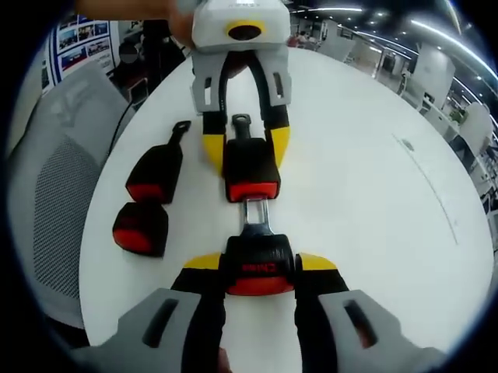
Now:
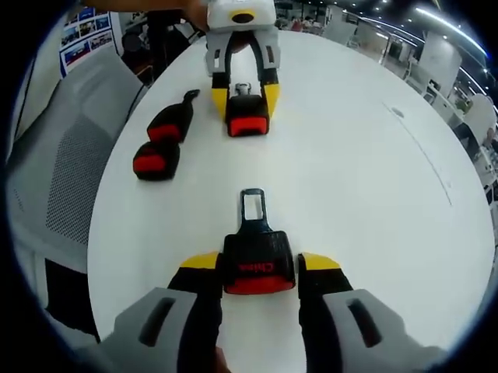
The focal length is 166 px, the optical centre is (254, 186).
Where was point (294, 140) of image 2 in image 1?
[307, 202]
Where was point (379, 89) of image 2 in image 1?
[383, 115]
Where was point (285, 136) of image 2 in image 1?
[296, 196]
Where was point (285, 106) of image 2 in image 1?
[294, 150]
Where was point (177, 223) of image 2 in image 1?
hidden
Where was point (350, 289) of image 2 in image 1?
on the gripper
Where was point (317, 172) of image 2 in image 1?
[333, 246]
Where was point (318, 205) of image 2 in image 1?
hidden
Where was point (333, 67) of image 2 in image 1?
[336, 91]
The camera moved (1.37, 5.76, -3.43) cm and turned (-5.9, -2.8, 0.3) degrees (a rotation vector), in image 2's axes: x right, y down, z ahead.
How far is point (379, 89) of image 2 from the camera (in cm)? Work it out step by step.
In image 1: (383, 115)
Lens distortion: too large to triangulate
Depth by eye ≈ 36.1 cm
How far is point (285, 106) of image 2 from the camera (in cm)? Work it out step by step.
In image 1: (294, 150)
Lens distortion: too large to triangulate
Depth by eye ≈ 24.6 cm
